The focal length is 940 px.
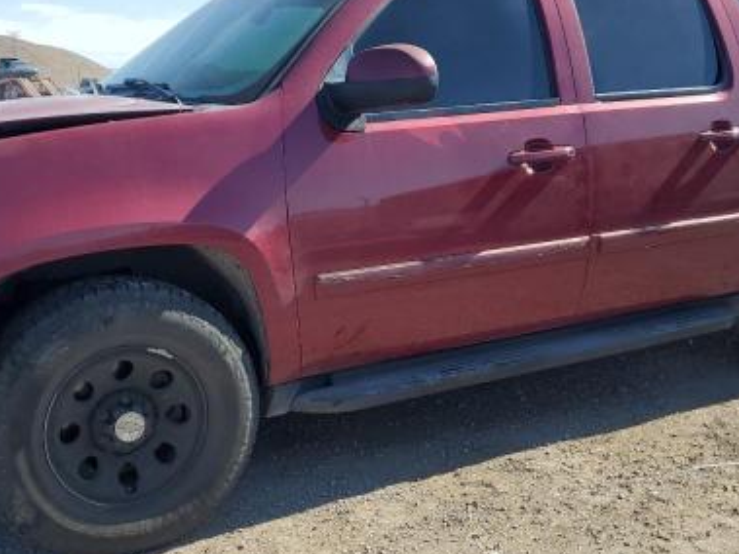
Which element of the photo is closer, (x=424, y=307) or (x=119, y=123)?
(x=119, y=123)

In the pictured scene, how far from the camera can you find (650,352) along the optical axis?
5078 millimetres

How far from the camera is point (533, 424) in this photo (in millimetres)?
4107

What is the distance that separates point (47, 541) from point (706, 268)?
9.54 feet

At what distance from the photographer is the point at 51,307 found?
2922mm

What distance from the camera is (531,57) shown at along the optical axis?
3.67 metres

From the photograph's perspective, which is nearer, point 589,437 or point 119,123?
point 119,123

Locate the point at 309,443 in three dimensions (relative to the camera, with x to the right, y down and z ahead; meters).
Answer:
(-0.26, 0.70, 3.98)

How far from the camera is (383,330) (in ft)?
11.2

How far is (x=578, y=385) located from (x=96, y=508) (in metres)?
2.45

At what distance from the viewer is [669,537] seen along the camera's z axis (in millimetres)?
3100

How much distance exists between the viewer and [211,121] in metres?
3.05

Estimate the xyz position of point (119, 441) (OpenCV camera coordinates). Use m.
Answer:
(-0.81, 0.53, 3.04)

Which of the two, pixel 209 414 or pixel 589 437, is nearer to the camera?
pixel 209 414

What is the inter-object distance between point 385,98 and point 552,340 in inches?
53.3

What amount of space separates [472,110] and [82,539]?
6.57 ft

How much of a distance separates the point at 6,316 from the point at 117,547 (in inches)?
32.6

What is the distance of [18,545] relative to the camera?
10.4 feet

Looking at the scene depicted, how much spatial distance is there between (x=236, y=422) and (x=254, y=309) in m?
0.39

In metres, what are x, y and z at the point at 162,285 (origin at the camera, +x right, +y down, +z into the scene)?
(-0.68, 0.03, 3.08)

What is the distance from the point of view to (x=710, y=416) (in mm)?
4177
